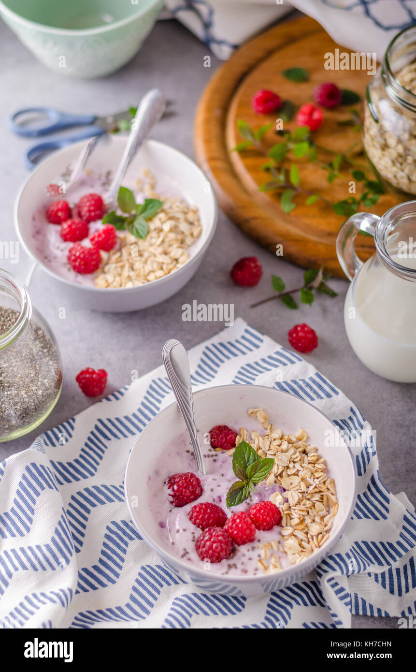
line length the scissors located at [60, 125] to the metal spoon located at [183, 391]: 32.5 cm.
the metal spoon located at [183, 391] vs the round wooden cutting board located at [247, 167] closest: The metal spoon.
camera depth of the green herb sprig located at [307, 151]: 77.5 cm.
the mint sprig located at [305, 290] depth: 72.2 cm.
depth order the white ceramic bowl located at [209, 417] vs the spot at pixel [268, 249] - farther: The spot at pixel [268, 249].
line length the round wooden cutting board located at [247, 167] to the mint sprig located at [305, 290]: 12.4 cm.
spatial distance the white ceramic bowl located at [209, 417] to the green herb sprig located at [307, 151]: 25.9 cm.
